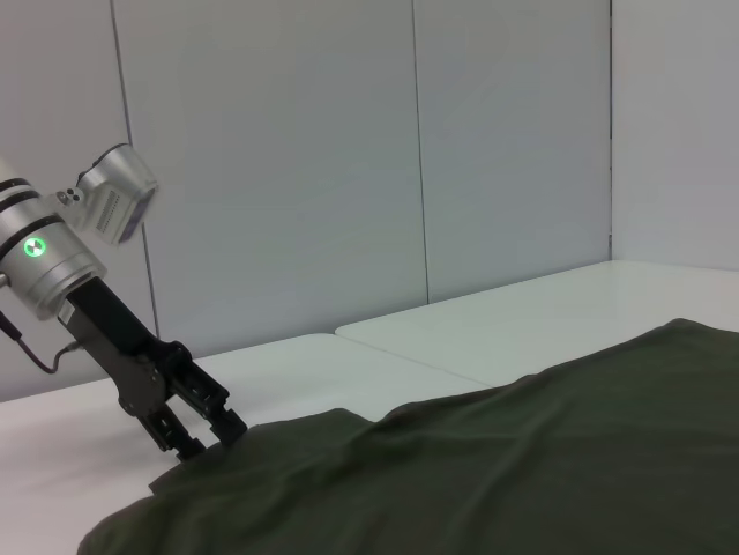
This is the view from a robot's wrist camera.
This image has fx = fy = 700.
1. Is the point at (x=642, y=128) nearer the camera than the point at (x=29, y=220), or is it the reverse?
point at (x=29, y=220)
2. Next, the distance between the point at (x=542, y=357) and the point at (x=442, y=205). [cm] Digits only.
35.1
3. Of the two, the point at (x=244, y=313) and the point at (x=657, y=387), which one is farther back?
point at (x=244, y=313)
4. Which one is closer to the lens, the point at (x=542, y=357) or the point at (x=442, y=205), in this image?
point at (x=542, y=357)
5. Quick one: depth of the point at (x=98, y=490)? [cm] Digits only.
49.8
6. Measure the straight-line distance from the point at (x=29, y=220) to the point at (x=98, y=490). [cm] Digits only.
19.7
